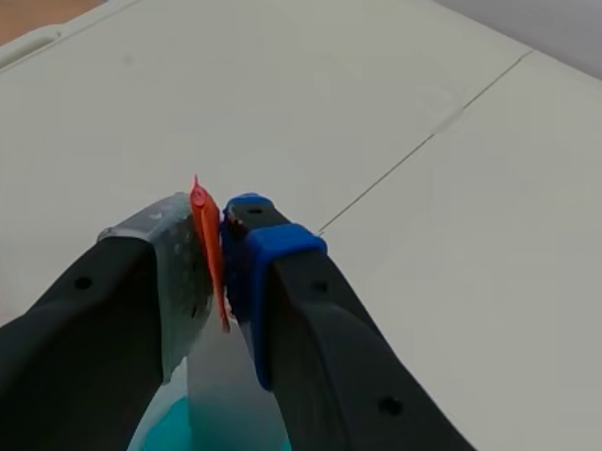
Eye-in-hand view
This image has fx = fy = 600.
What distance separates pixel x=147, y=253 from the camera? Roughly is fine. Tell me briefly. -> 0.10 metres from the camera.
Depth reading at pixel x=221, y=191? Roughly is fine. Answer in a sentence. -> It's 0.34 metres away.
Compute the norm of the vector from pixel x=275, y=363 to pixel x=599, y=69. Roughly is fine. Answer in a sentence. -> They're about 0.53 metres apart.
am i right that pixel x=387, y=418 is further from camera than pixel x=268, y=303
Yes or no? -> no
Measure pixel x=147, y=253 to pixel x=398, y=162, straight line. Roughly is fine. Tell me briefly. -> Just about 0.26 metres.
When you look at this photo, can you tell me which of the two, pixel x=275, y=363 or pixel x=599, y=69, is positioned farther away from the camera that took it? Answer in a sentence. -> Pixel x=599, y=69 is the more distant one.
